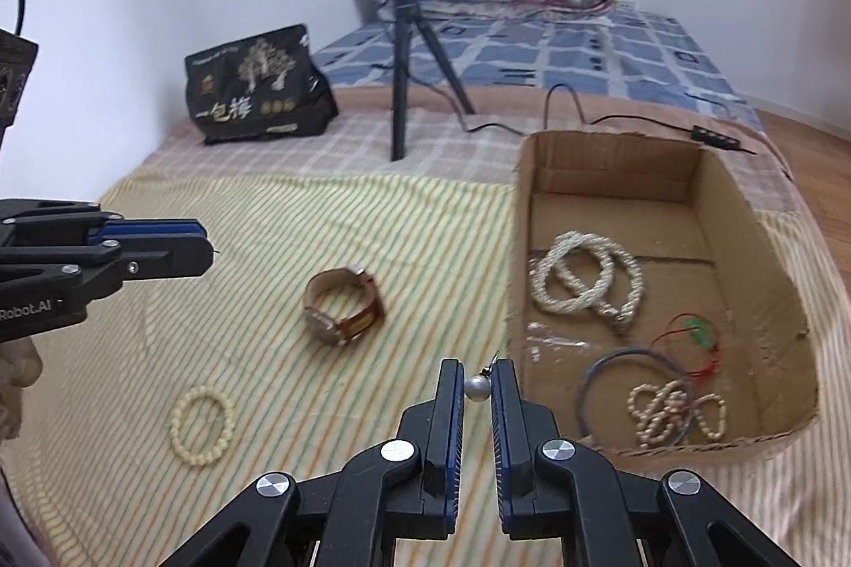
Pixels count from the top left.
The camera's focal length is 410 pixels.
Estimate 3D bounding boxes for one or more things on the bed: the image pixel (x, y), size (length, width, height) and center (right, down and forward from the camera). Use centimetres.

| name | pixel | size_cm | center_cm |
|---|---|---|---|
| brown wristwatch | [326, 329] | [6.1, 5.3, 1.9] | [-5.9, 1.4, 28.5] |

